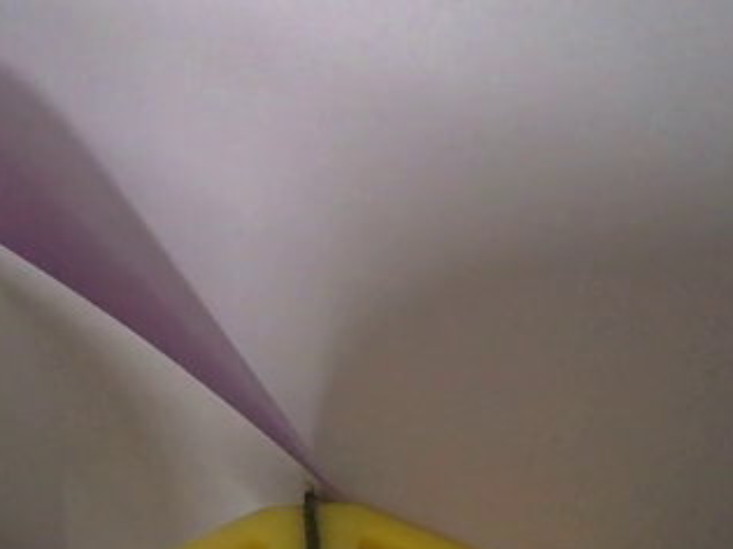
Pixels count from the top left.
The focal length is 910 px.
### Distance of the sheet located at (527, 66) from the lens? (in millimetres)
64

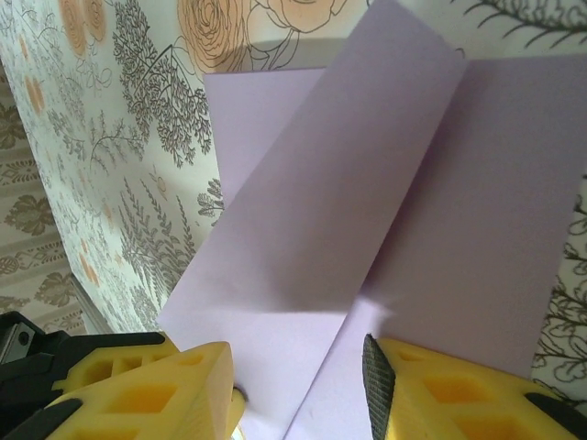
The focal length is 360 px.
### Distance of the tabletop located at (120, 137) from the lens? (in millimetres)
199

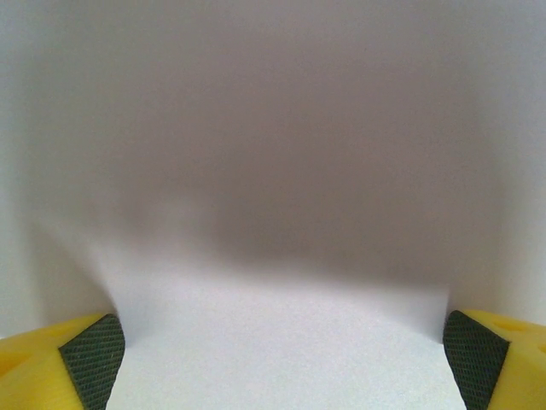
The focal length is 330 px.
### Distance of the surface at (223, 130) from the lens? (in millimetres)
81

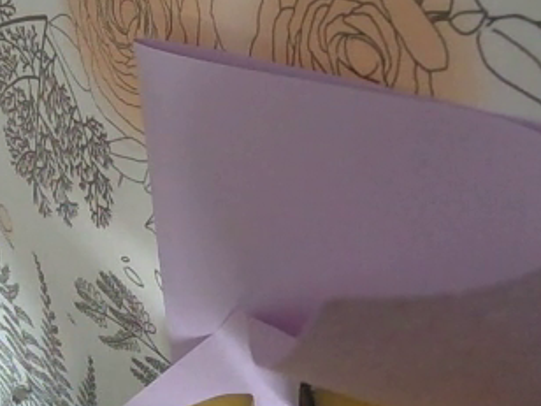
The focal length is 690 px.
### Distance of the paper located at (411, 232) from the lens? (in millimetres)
74

